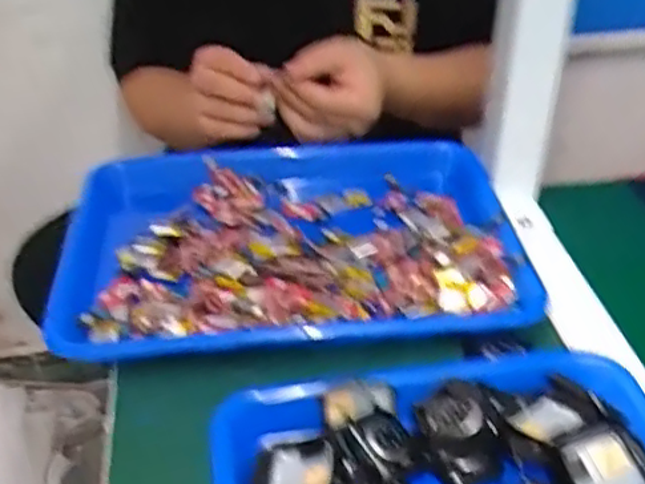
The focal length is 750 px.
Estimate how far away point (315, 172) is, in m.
0.560
